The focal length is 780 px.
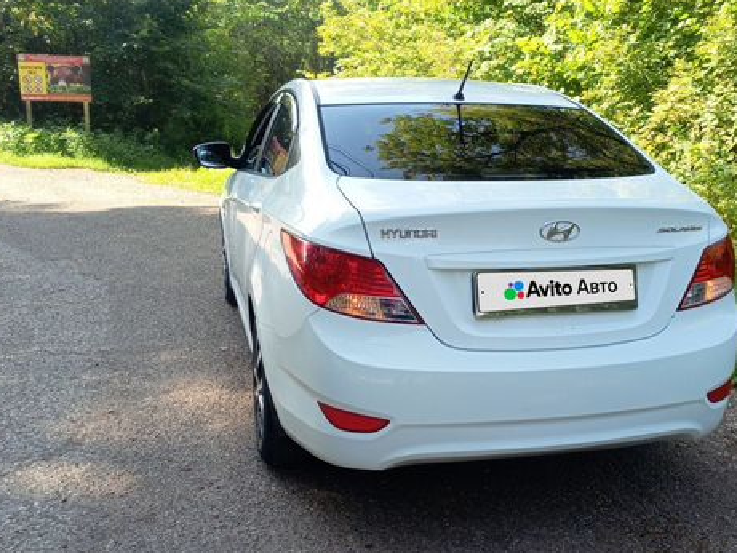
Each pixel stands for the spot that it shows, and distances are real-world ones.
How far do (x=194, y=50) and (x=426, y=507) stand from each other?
20726 mm

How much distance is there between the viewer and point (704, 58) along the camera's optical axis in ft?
28.0

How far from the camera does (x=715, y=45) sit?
8266 millimetres

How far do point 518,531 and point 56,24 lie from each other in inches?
803

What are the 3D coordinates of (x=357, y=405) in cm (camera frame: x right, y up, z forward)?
(-3, -40, 243)

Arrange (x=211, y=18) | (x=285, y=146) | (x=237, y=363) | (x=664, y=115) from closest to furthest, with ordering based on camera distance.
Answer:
1. (x=285, y=146)
2. (x=237, y=363)
3. (x=664, y=115)
4. (x=211, y=18)

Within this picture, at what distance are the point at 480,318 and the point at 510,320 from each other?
0.34ft

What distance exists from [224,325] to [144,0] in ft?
57.7

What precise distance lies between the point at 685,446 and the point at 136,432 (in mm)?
2499

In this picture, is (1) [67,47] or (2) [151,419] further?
(1) [67,47]

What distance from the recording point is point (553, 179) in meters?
2.83

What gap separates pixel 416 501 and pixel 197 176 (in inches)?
444

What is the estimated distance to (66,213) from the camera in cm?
977

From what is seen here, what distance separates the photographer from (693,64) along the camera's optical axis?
8.54 m

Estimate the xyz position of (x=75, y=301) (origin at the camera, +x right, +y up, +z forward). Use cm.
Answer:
(-209, -19, 581)

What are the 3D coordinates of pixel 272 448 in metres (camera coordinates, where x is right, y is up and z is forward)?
(-0.38, -0.69, 3.12)

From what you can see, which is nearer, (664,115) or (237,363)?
(237,363)

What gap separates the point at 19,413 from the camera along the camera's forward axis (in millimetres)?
3830

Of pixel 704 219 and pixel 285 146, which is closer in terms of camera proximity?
pixel 704 219

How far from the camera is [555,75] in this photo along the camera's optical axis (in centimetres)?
992

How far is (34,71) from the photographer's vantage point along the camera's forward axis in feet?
60.2

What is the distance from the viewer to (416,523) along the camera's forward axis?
2.80 metres

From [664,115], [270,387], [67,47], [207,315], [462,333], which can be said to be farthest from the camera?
[67,47]
